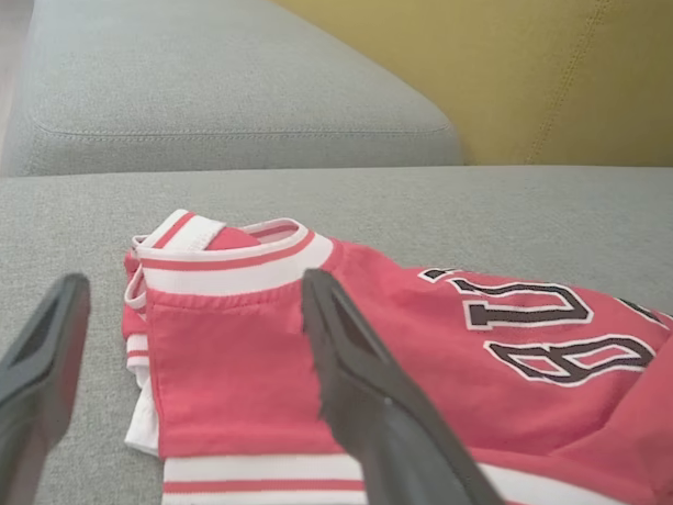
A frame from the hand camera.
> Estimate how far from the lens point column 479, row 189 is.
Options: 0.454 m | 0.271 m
0.454 m
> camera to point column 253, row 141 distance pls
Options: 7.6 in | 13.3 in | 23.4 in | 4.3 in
23.4 in
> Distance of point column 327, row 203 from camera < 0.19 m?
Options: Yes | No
No
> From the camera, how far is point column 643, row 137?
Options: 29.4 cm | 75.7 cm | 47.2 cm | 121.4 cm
75.7 cm
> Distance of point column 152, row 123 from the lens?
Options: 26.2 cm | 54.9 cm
54.9 cm
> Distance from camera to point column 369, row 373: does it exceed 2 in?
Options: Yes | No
Yes
